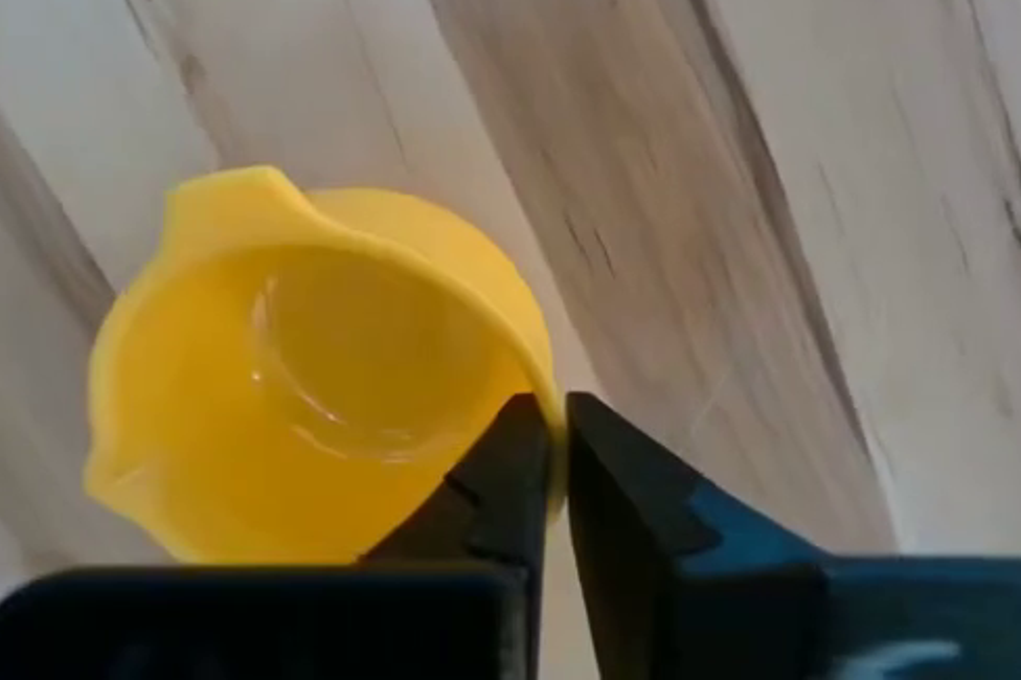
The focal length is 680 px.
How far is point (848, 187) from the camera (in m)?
0.119
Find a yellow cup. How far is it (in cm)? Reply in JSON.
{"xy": [321, 344], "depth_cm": 13.7}
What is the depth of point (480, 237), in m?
0.130
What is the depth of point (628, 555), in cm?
7.1
